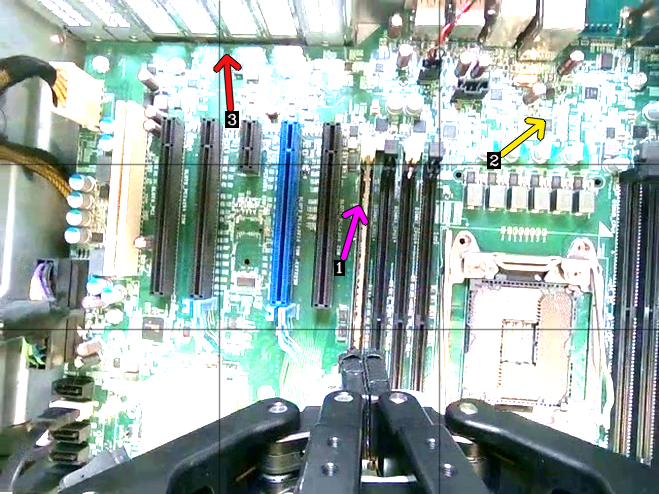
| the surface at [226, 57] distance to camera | 8.2 inches |
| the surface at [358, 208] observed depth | 7.9 inches |
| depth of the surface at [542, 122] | 7.7 inches |
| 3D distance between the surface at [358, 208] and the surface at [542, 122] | 3.9 inches |
